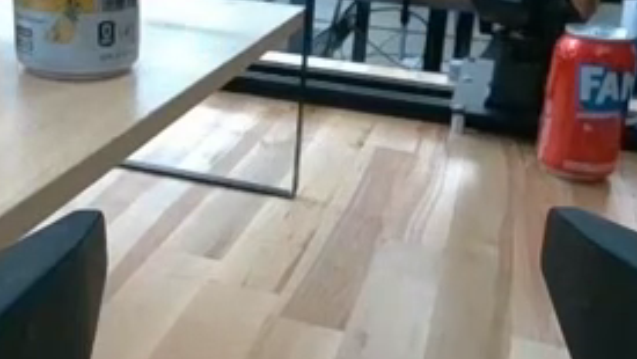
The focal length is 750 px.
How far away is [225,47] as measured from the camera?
0.403 metres

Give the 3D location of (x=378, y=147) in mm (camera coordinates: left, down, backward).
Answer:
(-53, -31, -693)

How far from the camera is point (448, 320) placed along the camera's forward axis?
0.446m

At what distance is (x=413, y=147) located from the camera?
70.0 centimetres

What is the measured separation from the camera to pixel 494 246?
531 millimetres

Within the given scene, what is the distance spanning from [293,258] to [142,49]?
0.176 m

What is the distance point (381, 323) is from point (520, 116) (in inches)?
14.31

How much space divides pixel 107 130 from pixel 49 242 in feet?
0.650

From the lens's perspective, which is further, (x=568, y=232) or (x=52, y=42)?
(x=52, y=42)

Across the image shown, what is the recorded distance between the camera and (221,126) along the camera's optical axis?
707mm

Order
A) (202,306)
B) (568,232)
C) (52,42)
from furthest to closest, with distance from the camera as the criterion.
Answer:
(202,306) > (52,42) > (568,232)

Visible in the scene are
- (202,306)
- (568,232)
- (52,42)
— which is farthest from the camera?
(202,306)

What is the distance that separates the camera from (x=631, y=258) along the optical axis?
0.090 meters

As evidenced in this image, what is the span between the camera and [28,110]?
0.959 feet

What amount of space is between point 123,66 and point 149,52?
47mm

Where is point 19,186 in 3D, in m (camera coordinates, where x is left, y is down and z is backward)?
(0.095, 0.002, -0.232)

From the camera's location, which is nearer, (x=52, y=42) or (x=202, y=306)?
(x=52, y=42)

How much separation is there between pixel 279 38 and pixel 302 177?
0.169 metres

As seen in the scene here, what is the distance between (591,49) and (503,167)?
0.123 m

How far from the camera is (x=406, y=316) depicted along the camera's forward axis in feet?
1.468

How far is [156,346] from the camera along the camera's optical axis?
39.9 cm

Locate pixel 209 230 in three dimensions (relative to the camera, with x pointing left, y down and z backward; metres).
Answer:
(0.077, 0.034, -0.522)
